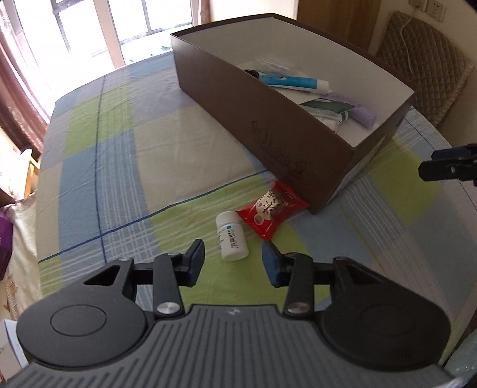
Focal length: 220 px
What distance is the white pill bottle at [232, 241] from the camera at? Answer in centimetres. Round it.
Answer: 21
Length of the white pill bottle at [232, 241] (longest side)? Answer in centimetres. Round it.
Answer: 5
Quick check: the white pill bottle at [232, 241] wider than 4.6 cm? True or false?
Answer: False
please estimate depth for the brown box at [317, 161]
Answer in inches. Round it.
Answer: 8
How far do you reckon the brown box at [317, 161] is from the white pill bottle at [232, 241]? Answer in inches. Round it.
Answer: 4
